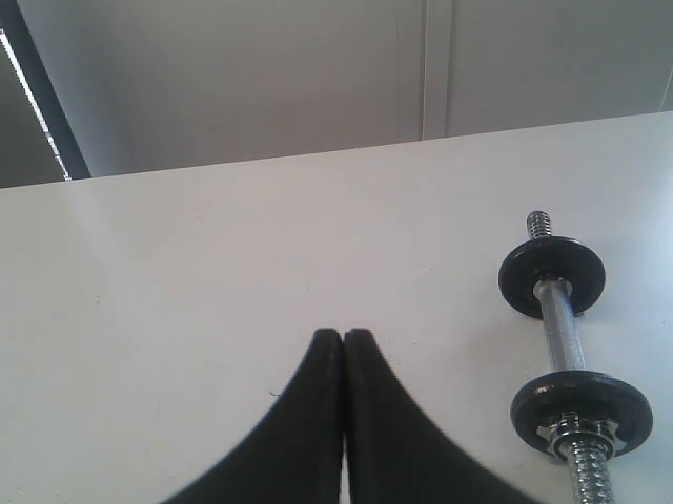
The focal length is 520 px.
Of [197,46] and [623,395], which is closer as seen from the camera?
[623,395]

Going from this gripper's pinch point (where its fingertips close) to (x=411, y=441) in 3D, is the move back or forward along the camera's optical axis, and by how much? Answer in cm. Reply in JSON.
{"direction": "back", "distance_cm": 4.7}

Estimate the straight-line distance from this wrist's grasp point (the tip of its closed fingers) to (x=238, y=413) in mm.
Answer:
349

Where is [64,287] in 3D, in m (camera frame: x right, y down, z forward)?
(-0.309, 0.067, 0.597)

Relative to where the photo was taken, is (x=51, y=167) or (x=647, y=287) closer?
(x=647, y=287)

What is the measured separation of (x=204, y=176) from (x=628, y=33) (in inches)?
39.16

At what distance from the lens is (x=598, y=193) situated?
681mm

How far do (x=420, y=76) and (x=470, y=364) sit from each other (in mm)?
865

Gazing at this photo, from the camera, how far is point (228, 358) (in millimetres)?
487

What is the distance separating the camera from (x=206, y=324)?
0.527 m

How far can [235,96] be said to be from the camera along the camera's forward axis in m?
1.174

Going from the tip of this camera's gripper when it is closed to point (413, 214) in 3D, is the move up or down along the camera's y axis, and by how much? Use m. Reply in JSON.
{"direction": "up", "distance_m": 0.050}

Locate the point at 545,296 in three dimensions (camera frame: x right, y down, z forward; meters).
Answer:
(0.186, 0.060, 0.460)

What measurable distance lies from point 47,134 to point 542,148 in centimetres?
97.3

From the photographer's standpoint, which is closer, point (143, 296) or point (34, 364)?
point (34, 364)

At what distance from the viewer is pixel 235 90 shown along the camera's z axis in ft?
3.824

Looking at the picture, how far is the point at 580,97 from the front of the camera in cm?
124.9

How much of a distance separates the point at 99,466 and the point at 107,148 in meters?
0.958

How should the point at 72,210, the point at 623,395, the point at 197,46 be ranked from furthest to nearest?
the point at 197,46, the point at 72,210, the point at 623,395

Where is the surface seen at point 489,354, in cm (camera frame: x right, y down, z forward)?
(14.0, 11.3, 46.9)

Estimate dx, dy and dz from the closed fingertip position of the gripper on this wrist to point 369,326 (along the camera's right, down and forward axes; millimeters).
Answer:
(33, 64, 388)

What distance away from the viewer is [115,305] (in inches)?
22.22

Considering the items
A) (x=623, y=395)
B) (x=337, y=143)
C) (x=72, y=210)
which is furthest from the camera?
(x=337, y=143)

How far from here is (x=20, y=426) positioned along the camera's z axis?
44.1 cm

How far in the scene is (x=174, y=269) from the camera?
2.005ft

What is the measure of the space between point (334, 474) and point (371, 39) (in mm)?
1149

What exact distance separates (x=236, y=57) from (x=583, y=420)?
0.995 m
